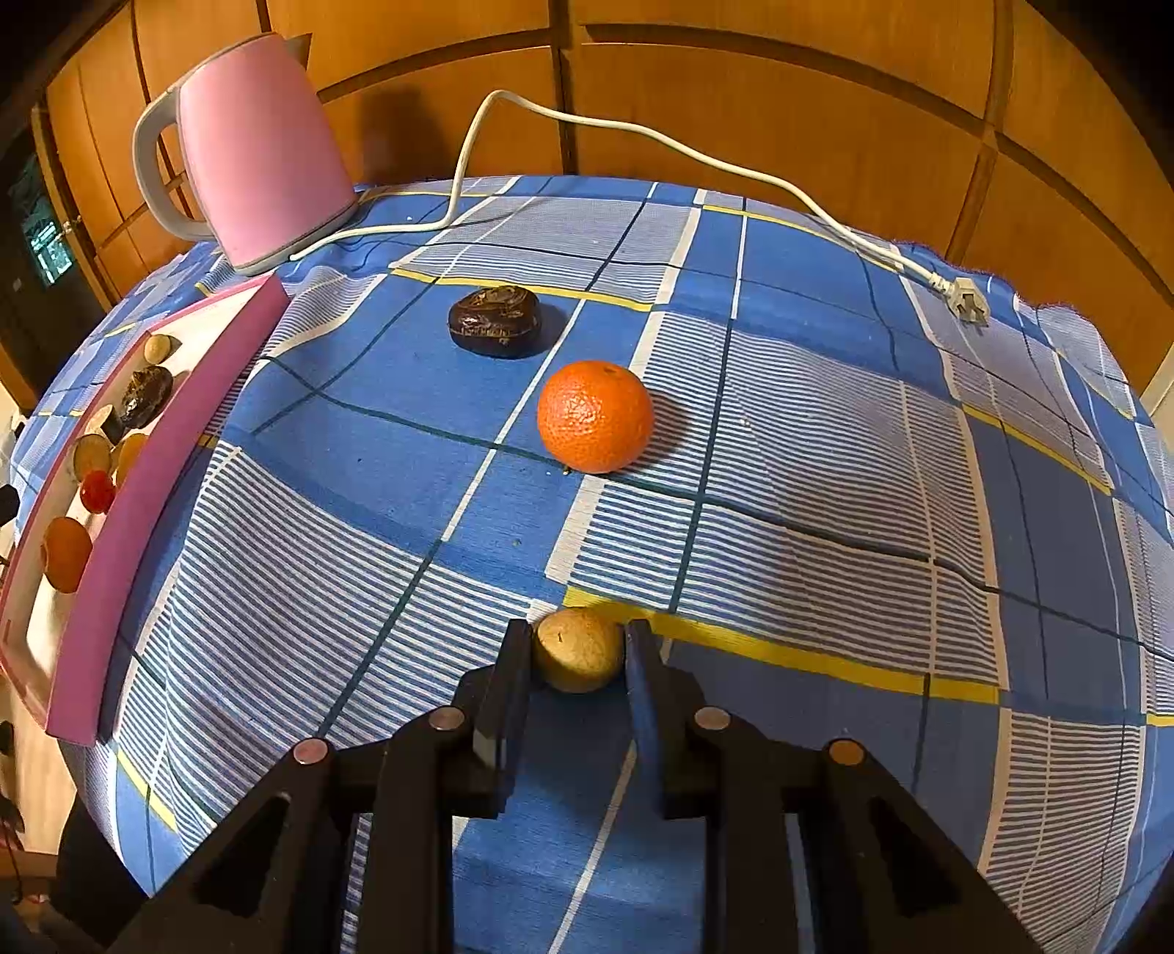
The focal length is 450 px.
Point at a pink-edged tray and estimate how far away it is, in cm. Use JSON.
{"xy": [205, 365], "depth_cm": 17.5}
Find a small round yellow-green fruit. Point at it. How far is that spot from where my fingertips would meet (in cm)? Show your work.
Where the fingertips would meet: at (581, 636), depth ≈ 12.9 cm
Small round yellow-green fruit: at (577, 643), depth ≈ 11.3 cm
Ahead = object depth - fingertip depth = 11.3 - 12.9 = -1.6 cm
Right of the fingertips ≈ -0.1 cm
Down from the fingertips ≈ -0.3 cm
Straight-line distance = √(ahead² + right² + down²) = √((-1.6)² + (-0.1)² + (-0.3)²) = 1.6 cm
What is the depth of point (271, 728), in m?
0.10
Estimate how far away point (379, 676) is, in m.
0.12
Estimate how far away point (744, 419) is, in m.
0.17
